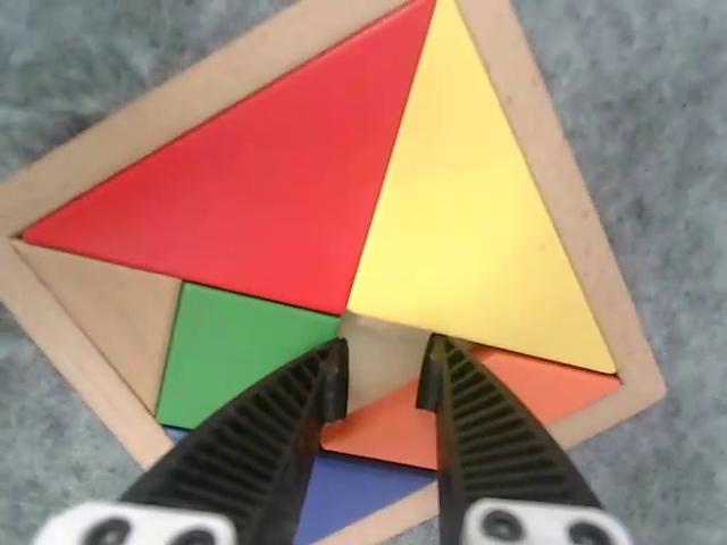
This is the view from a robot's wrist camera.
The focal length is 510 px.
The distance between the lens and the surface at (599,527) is 7 cm.
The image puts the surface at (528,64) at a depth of 11 cm.
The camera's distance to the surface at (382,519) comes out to 14 cm.
